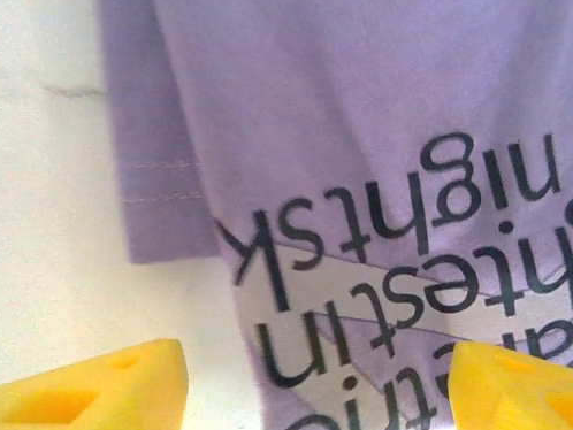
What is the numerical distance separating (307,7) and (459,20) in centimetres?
3.5

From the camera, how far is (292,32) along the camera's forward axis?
0.096m

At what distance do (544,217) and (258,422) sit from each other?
0.282 ft

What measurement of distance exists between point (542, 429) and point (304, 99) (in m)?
0.073

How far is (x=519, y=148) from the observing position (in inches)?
4.01

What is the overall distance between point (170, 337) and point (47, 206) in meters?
0.039

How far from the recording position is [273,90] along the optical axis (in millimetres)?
96

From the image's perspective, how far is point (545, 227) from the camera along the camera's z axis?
0.337 ft

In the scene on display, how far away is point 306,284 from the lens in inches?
3.91

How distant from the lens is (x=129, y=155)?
0.101 m

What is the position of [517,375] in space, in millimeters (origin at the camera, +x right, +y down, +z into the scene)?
(39, 27, 73)

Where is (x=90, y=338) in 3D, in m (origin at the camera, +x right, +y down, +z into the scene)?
(-0.044, 0.028, 0.103)

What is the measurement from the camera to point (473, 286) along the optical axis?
0.104 meters

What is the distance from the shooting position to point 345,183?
0.324ft

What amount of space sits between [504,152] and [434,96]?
21 mm

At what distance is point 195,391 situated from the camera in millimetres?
108

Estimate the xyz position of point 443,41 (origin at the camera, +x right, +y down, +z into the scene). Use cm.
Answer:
(3.5, -3.9, 10.0)
